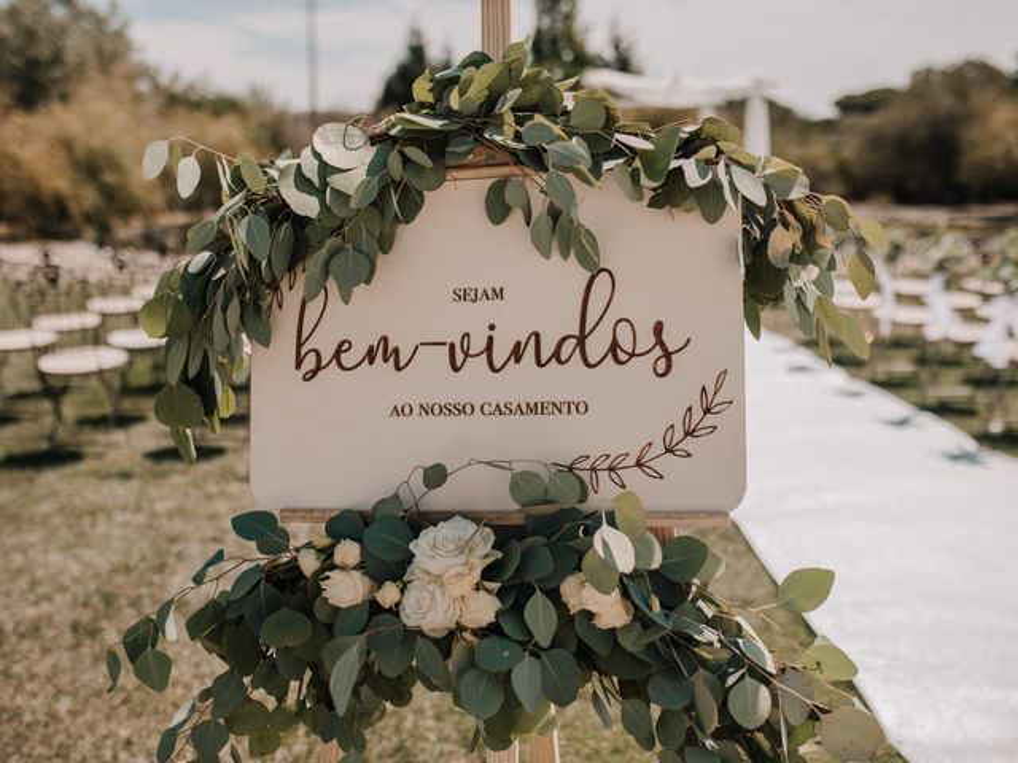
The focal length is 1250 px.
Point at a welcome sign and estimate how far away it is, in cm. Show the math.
Location: (514, 367)
Endpoints: (252, 396), (738, 339)
Apparent size = sqrt((738 - 252)**2 + (396 - 339)**2) = 489 px
True size ~ 58.8 cm
Depth = focal length * true size / apparent size = 1250 * 58.8 / 489 = 150.3 cm
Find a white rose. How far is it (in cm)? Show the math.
Location: (450, 546)
Endpoints: (414, 557), (493, 533)
Apparent size = sqrt((493 - 414)**2 + (557 - 533)**2) = 83 px
True size ~ 9.6 cm
Depth = focal length * true size / apparent size = 1250 * 9.6 / 83 = 144.6 cm
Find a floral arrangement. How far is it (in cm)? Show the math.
Location: (541, 189)
Endpoints: (191, 240), (872, 221)
Apparent size = sqrt((872 - 191)**2 + (240 - 221)**2) = 681 px
True size ~ 79.0 cm
Depth = focal length * true size / apparent size = 1250 * 79.0 / 681 = 145.0 cm
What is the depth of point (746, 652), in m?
1.445
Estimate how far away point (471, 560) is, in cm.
143.3
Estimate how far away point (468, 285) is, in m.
1.487
